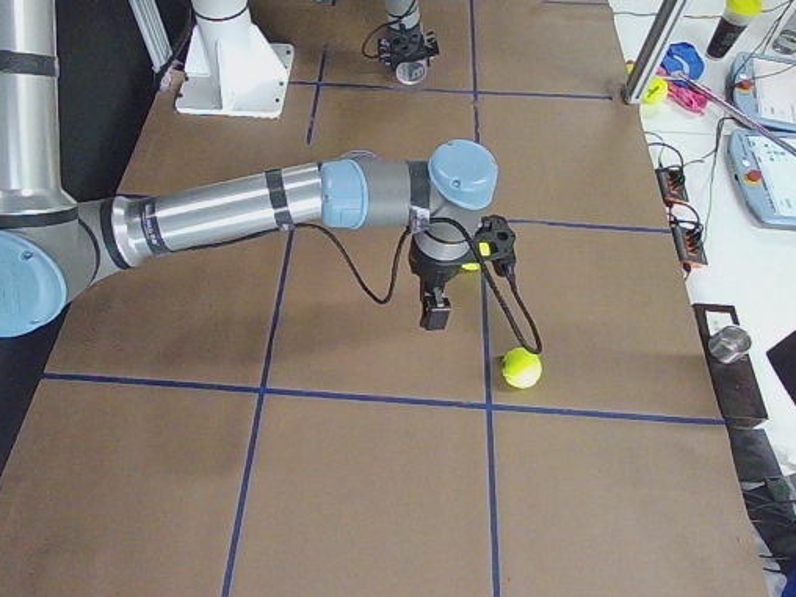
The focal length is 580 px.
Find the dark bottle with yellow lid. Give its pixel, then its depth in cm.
(740, 7), 155.9 cm
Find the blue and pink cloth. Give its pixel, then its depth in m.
(685, 58), 1.678 m
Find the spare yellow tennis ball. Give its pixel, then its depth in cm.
(655, 91), 155.2 cm
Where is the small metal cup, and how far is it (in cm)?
(727, 345), 107.6 cm
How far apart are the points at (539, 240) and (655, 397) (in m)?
0.364
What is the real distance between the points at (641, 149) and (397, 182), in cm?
95.2
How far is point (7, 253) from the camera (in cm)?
55.5
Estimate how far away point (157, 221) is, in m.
0.727
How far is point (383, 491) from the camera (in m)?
0.927
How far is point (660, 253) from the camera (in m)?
1.187
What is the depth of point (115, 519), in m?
0.906
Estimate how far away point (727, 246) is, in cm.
131.5
